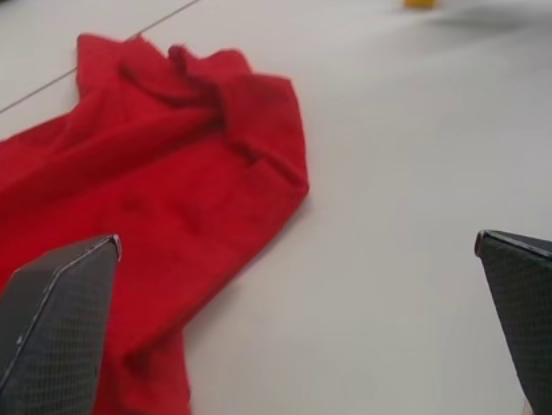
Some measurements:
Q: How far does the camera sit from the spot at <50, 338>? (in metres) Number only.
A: 0.065
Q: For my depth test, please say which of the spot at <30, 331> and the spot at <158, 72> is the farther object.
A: spot at <158, 72>
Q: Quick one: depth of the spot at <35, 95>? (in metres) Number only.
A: 0.419
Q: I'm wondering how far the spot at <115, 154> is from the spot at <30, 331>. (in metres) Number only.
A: 0.258
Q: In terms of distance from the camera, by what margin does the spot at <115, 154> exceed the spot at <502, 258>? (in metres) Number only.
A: 0.210
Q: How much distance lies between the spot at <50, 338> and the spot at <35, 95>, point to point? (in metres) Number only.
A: 0.408
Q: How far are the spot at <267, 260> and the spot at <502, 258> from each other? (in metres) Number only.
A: 0.179
